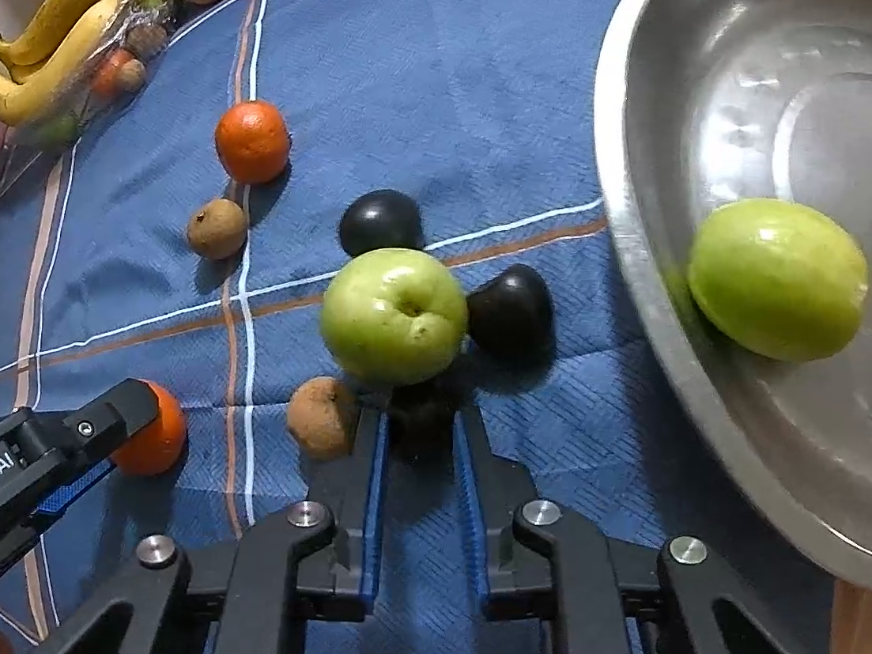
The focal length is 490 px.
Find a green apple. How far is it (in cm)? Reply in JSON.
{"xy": [392, 315], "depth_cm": 11.3}
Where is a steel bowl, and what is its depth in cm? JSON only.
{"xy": [801, 62], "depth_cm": 12.2}
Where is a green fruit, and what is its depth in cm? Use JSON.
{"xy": [779, 276], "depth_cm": 8.7}
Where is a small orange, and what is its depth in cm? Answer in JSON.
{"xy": [251, 137], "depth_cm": 17.6}
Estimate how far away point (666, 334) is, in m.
0.096
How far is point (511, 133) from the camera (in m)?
0.159
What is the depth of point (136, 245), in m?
0.230
